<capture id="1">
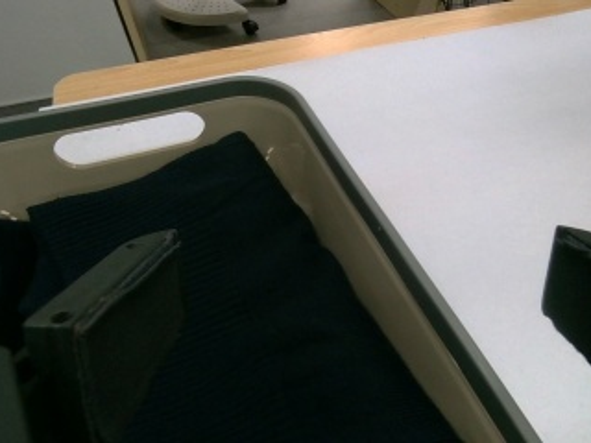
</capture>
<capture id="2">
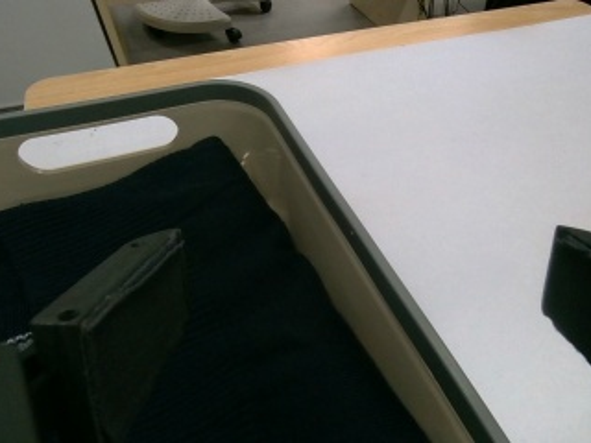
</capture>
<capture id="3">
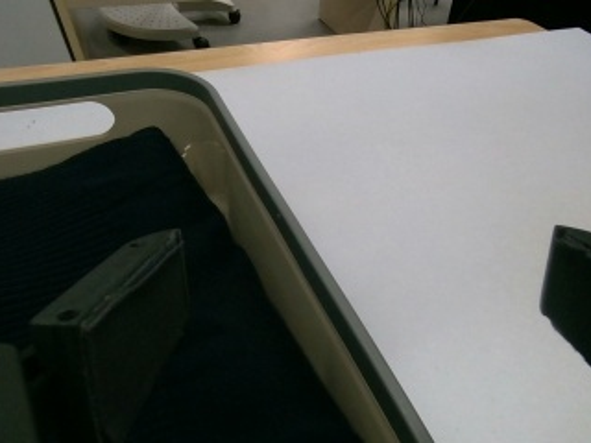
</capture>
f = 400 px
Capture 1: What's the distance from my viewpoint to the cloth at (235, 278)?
20.7 cm
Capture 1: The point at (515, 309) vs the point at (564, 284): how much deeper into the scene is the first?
15.1 cm
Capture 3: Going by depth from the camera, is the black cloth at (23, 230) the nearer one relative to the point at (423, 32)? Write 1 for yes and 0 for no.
1
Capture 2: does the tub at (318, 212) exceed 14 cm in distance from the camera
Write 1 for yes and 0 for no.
1
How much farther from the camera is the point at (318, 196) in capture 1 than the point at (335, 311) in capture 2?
4.9 cm
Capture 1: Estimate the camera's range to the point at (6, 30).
116.5 cm
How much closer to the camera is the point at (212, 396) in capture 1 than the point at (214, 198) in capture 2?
6.3 cm
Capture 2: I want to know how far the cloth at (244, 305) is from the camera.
19.2 cm
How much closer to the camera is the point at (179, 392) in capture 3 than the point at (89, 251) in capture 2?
6.4 cm
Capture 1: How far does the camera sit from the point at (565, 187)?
29.7 cm
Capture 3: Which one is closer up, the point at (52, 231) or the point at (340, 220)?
The point at (52, 231)
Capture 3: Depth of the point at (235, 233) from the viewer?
23.9 cm
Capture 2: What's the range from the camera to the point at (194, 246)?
21.3 cm
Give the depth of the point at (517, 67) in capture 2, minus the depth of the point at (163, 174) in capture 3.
20.5 cm
